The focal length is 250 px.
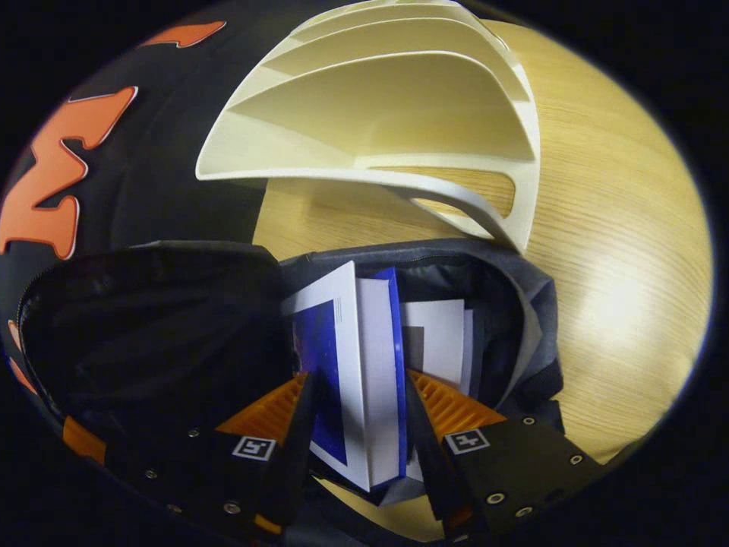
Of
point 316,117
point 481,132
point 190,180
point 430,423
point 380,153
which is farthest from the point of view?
point 190,180

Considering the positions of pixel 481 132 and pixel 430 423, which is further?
pixel 481 132

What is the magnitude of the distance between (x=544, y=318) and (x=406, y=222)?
0.15 m

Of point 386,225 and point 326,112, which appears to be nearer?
point 326,112

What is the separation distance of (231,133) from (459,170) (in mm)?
221

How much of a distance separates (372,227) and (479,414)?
22.4cm

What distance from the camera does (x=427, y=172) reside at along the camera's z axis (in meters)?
0.21

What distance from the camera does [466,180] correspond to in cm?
18.6

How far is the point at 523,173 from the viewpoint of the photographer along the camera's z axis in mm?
149

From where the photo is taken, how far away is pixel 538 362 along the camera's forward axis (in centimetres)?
11.9

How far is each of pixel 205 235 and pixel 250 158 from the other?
1.358ft

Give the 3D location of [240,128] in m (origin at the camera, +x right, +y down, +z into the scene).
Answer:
(-0.120, -0.166, 0.178)

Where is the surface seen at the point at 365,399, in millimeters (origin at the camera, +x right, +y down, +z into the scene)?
(2, 65, 97)

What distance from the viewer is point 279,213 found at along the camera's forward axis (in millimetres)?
434

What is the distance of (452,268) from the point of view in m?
0.14

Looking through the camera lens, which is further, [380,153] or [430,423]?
[380,153]

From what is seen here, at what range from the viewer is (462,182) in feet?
0.62

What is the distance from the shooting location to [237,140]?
18.1cm

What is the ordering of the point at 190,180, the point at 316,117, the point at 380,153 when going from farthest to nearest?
the point at 190,180 > the point at 380,153 > the point at 316,117

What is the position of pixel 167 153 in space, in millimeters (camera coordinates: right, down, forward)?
(-421, -306, 333)

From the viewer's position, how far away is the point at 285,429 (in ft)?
0.24

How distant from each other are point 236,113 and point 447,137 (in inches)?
8.06

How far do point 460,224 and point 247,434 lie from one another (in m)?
0.21
